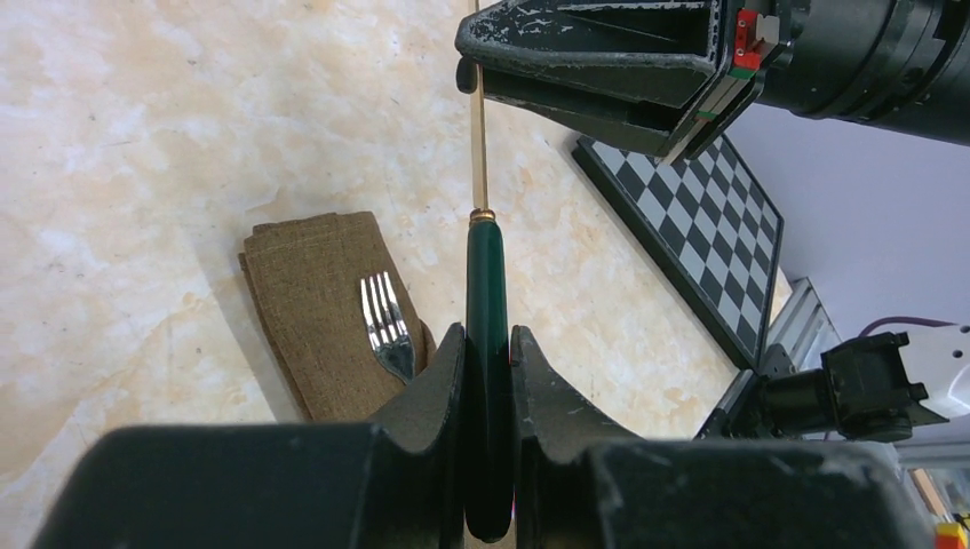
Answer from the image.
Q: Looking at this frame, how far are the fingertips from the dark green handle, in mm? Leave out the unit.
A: 36
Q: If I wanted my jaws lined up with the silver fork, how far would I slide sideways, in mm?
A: left 58
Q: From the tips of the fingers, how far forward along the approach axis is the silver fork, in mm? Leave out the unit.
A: 72
